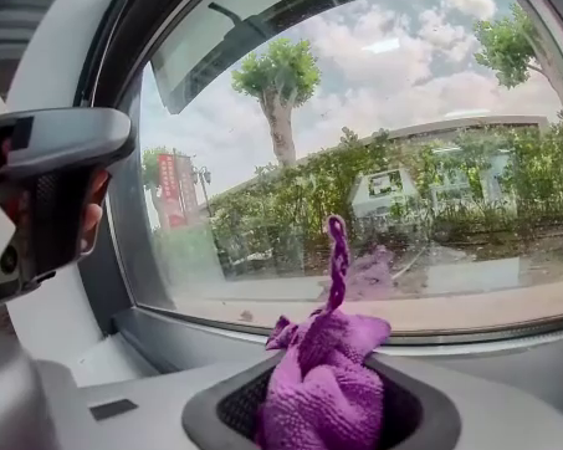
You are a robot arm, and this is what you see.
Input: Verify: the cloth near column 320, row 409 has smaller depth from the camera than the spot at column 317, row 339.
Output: Yes
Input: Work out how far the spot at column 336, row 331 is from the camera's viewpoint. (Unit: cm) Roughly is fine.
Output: 8 cm
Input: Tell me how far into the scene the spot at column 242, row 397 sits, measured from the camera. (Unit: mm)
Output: 57 mm
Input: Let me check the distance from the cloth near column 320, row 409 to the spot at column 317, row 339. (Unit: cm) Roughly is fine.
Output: 3 cm
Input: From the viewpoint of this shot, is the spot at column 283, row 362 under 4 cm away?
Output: No
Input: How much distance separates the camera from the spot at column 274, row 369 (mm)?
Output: 74 mm
